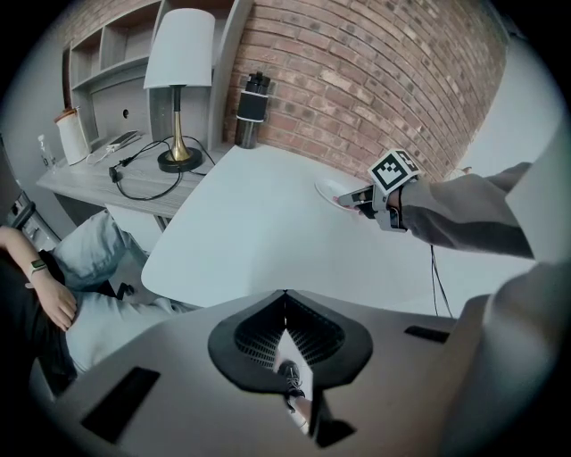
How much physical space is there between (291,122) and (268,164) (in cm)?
23.9

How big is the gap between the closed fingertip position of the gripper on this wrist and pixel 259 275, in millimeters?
83

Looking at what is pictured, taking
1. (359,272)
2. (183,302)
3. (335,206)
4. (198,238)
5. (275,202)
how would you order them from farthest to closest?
1. (335,206)
2. (275,202)
3. (359,272)
4. (198,238)
5. (183,302)

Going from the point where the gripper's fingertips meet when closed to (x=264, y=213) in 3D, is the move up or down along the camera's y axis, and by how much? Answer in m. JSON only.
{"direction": "up", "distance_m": 0.078}

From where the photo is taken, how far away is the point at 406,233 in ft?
1.404

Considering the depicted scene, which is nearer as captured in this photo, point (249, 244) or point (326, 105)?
point (249, 244)

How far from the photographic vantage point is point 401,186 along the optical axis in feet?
0.679

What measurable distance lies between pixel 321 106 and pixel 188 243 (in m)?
0.612

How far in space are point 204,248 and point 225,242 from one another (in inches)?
1.25

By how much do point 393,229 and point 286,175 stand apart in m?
0.317

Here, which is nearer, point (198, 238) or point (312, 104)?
point (198, 238)

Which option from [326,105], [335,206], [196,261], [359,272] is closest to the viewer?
[196,261]

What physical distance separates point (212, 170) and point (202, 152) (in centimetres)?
17.0

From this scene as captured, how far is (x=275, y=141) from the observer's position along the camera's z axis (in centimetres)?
51.9

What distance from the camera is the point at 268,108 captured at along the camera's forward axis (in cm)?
41.9

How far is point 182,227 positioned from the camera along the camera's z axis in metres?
0.185

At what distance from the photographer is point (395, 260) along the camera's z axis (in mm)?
298

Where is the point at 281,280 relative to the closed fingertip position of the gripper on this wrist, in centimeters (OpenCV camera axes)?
(-1.1, 2.5, 7.5)

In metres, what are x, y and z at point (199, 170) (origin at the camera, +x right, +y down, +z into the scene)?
(-0.232, -0.155, 0.320)

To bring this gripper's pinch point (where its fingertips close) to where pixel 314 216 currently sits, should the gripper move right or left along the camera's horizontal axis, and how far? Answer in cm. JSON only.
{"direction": "right", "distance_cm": 6.2}

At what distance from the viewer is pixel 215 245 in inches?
7.37

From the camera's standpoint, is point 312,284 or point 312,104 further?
point 312,104

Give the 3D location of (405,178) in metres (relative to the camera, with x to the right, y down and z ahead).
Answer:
(0.219, -0.087, 0.186)

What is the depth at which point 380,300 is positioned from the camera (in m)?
0.206

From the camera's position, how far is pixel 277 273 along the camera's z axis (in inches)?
7.48

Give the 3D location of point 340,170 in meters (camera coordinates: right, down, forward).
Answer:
(0.280, -0.279, 0.610)

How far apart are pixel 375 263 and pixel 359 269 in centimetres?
5.9
